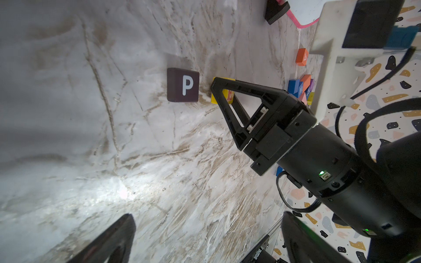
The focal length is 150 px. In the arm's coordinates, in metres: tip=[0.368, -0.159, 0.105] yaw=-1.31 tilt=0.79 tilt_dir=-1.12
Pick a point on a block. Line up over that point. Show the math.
Block: pixel (301, 56)
Spot straight below the gripper: (147, 166)
Gap right in the picture ≈ 0.371 m
Gap up in the picture ≈ 0.130 m
Picture right, in the arm's axes = (cos(yaw), sin(yaw)) = (cos(-1.31), sin(-1.31)) = (0.258, -0.966)
Picture up, in the arm's axes = (-sin(yaw), cos(yaw)) = (0.966, 0.258)
Move = gap right * picture right + gap up * picture up = 0.371 * (0.258, -0.966) + 0.130 * (0.966, 0.258) = (0.221, -0.325) m
Goal = tip + move = (0.368, -0.159) + (0.221, -0.325) = (0.589, -0.484) m
Length of the move = sqrt(0.221^2 + (-0.325)^2) = 0.393 m
Already lined up (within 0.02 m)? 0.393 >= 0.02, so no
